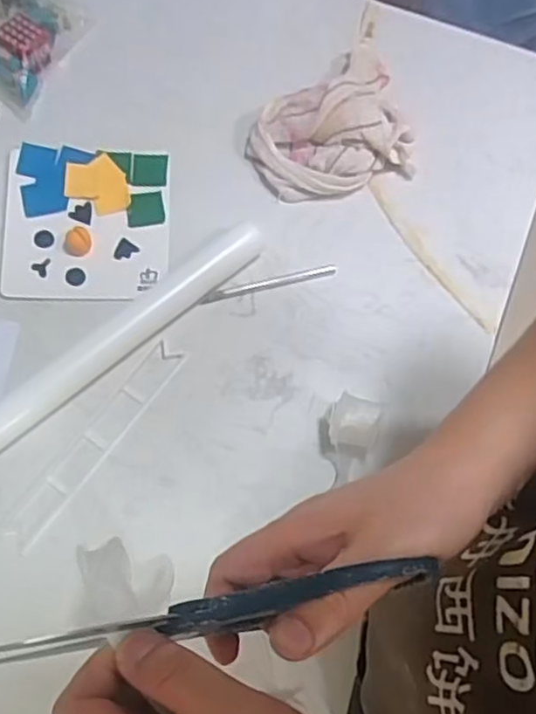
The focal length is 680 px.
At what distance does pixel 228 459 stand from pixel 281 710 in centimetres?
40.0

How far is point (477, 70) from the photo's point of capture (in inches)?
31.97

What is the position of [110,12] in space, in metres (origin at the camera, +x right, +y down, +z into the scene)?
(-0.178, -0.378, 0.807)

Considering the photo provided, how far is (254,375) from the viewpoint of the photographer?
0.668m

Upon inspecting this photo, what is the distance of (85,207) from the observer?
2.351 feet

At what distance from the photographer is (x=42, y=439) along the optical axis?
2.060 ft

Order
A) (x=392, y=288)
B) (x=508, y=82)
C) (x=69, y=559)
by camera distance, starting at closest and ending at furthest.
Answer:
(x=69, y=559) → (x=392, y=288) → (x=508, y=82)

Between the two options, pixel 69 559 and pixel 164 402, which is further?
pixel 164 402

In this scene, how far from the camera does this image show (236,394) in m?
0.659

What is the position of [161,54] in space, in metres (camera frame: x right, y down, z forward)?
(-0.121, -0.329, 0.797)

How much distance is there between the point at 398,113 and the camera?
0.766 metres

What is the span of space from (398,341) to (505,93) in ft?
1.043

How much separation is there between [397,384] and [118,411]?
0.894 ft

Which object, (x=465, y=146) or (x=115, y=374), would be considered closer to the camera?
(x=115, y=374)

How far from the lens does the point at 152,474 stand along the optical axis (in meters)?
0.623

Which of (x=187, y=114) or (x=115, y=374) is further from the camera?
(x=187, y=114)

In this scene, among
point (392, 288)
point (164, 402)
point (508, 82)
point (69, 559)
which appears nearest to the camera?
point (69, 559)

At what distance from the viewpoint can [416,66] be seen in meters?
0.803

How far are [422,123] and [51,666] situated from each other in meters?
0.662

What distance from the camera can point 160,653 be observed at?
252mm

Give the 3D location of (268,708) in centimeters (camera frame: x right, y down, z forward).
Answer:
(0.0, 13.0, 23.7)

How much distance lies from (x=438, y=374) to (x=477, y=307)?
86mm

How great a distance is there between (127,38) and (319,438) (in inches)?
19.56
